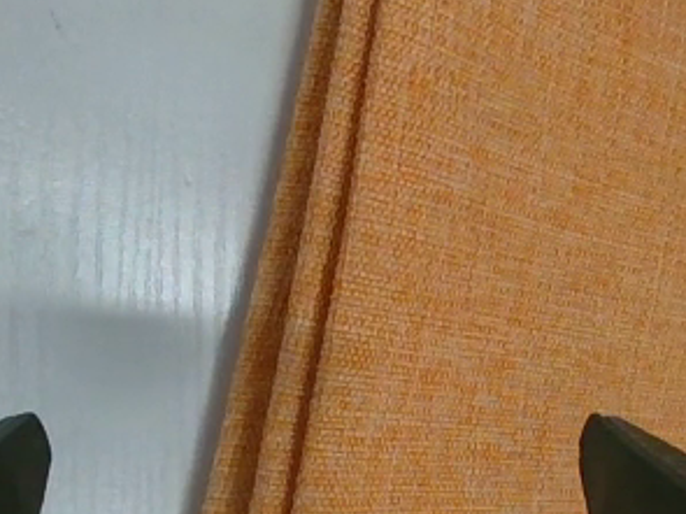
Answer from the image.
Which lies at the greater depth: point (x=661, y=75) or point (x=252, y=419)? point (x=661, y=75)
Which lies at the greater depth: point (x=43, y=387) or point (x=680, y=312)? point (x=680, y=312)
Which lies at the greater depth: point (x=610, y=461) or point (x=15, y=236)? point (x=15, y=236)
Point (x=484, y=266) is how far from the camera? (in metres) 0.229 m
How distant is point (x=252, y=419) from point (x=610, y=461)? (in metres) 0.093 m
